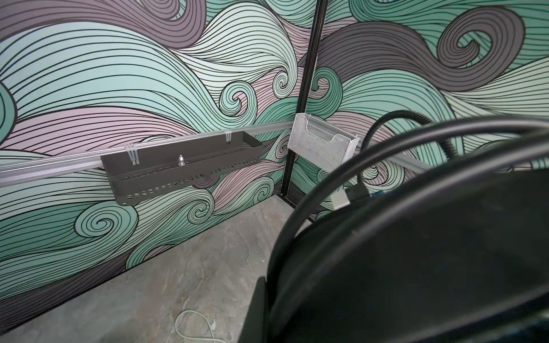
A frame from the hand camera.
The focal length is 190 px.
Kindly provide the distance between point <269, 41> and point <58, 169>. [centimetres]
65.1 cm
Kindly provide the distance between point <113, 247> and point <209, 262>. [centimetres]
29.8 cm
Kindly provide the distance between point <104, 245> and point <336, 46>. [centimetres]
99.5 cm
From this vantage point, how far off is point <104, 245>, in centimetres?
57.9 cm
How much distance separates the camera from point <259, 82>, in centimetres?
68.8 cm
